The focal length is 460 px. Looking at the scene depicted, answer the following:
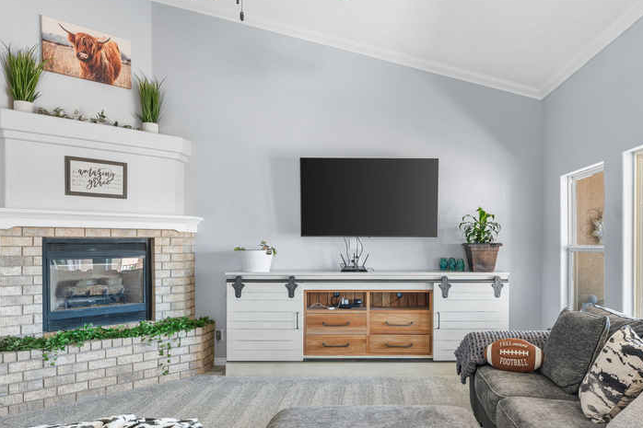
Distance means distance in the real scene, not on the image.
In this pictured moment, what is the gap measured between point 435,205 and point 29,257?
11.3 ft

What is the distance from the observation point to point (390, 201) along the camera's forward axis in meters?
4.46

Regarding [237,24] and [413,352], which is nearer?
[413,352]

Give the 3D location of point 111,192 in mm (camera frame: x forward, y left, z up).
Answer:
(4329, 1807, 170)

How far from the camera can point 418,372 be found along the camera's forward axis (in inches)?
162

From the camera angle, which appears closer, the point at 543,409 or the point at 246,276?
the point at 543,409

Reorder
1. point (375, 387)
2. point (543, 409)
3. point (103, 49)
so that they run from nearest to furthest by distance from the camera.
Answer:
point (543, 409)
point (375, 387)
point (103, 49)

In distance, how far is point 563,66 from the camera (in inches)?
155

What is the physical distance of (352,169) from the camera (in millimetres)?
4512

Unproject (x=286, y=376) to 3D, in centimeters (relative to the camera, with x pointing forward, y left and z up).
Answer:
(425, 30, -151)

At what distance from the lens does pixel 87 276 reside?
4267mm

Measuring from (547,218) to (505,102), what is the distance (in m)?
1.28

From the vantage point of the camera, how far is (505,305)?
4053 mm

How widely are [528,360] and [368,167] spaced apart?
2.44m

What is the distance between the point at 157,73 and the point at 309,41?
1548 millimetres

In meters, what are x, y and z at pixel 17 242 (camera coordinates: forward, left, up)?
(3.87, 2.30, -0.23)

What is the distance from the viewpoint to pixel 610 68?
10.6 feet

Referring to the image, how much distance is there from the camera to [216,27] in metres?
4.94

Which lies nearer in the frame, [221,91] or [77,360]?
[77,360]

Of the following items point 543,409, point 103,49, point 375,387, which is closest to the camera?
point 543,409

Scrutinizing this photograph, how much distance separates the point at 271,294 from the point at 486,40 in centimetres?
293

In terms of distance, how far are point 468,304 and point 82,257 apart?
3409 millimetres

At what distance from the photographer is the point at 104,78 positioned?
4607 millimetres
